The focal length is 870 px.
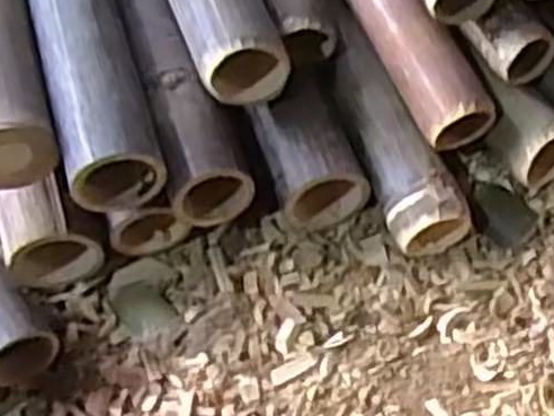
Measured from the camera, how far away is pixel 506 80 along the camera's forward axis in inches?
25.10

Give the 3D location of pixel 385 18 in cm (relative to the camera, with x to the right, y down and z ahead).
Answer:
(8.3, -14.4, 66.4)

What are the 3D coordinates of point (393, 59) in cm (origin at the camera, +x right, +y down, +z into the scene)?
(8.8, -11.3, 65.9)

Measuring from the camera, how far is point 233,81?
25.35 inches

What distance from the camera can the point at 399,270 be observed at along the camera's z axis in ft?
2.158

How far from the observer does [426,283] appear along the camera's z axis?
0.653m

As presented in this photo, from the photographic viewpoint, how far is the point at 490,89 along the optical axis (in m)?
0.650

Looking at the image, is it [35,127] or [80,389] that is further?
[80,389]

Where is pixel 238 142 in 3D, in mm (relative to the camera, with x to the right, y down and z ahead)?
(-28, -50, 686)

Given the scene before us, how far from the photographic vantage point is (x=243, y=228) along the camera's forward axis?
0.710 meters

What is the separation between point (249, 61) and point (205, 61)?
30mm

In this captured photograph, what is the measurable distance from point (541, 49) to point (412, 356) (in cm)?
24.6

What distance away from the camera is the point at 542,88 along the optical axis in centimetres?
65.8

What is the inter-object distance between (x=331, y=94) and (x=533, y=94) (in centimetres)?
16.0

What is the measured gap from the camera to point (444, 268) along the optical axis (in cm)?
65.6

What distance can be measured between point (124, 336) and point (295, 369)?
0.134 m

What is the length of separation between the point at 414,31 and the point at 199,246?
0.788 feet

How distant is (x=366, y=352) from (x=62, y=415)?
221mm

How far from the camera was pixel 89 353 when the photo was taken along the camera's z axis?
0.684 metres
